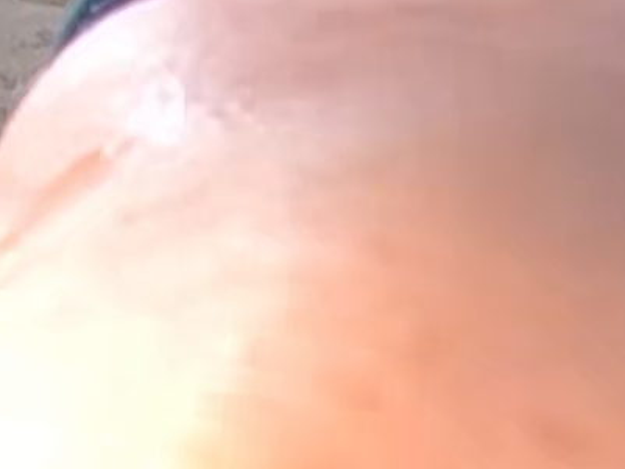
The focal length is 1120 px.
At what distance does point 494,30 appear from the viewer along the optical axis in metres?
0.10

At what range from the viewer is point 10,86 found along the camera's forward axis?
986 millimetres

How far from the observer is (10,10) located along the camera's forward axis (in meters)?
1.07

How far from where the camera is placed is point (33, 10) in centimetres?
107.5

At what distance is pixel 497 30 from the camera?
97mm

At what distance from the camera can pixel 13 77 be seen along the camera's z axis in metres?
0.99

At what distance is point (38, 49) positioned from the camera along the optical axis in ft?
3.39
